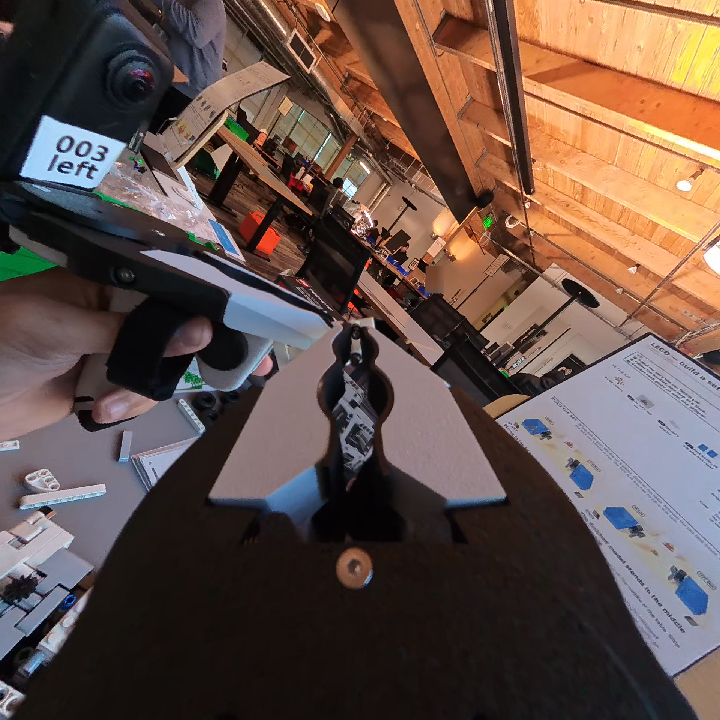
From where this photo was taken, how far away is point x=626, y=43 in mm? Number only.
2501
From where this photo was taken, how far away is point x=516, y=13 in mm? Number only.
3022
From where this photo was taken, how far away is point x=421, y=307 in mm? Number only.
3170
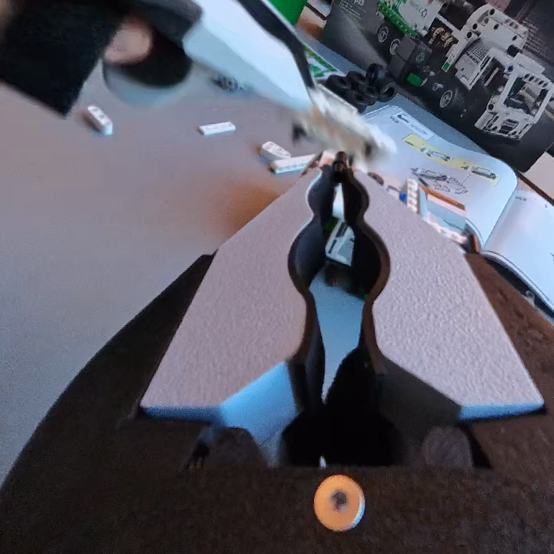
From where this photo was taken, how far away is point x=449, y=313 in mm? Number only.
77
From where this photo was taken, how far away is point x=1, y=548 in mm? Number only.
61
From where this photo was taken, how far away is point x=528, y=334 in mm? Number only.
71
